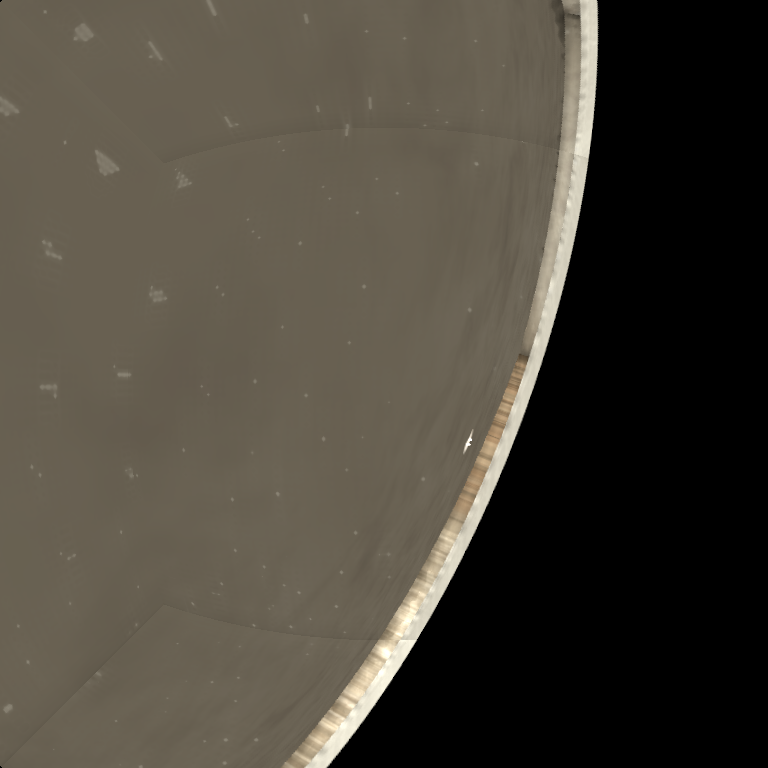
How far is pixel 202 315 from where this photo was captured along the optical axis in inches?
3.88

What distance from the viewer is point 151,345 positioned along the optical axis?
0.08 metres

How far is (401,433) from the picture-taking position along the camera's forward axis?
0.35 m

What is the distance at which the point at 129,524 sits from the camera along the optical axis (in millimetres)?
89

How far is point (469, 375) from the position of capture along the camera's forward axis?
2.031 feet

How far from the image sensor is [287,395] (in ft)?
0.51

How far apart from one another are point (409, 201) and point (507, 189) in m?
0.36

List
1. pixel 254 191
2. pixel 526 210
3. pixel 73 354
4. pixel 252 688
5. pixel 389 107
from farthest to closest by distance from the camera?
pixel 526 210, pixel 252 688, pixel 389 107, pixel 254 191, pixel 73 354

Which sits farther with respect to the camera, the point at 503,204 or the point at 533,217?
the point at 533,217

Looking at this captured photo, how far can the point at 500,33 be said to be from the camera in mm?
211

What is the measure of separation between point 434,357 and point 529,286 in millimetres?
1419

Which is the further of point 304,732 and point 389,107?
point 304,732

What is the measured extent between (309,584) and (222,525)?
174 mm

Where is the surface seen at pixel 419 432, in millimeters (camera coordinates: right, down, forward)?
(46, 63, 416)

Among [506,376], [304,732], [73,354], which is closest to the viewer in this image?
[73,354]

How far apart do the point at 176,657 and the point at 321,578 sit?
0.596 ft

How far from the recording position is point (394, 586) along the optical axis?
864 mm

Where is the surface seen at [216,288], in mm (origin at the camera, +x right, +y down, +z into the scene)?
(-58, -33, 100)

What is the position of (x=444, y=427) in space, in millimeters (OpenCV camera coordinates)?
(107, 77, 566)

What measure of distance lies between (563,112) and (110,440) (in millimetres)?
2417

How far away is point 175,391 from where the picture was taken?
0.321 ft

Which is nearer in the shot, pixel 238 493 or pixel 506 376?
pixel 238 493
